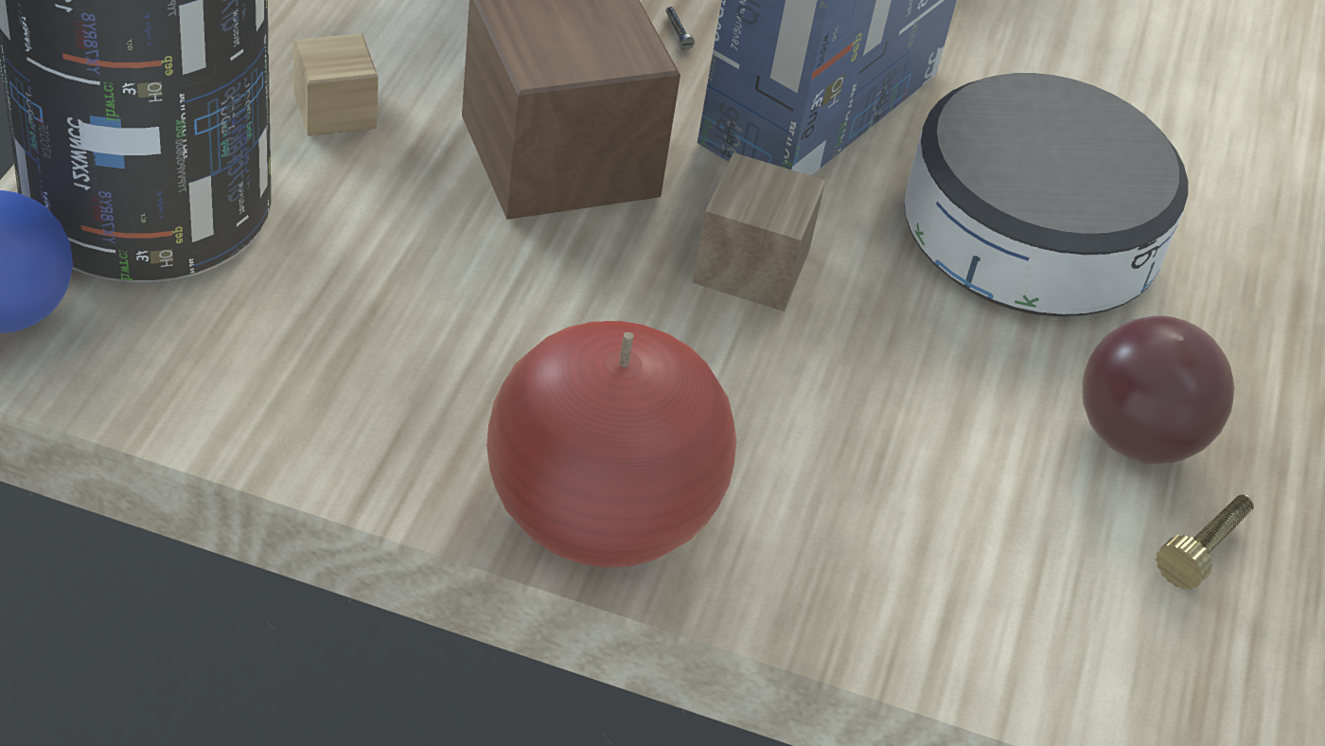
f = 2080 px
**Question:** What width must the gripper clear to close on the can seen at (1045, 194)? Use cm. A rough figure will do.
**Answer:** roughly 8 centimeters

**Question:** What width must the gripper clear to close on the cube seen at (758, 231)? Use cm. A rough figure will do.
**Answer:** roughly 3 centimeters

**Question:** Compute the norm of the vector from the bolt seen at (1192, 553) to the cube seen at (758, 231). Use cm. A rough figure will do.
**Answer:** roughly 16 centimeters

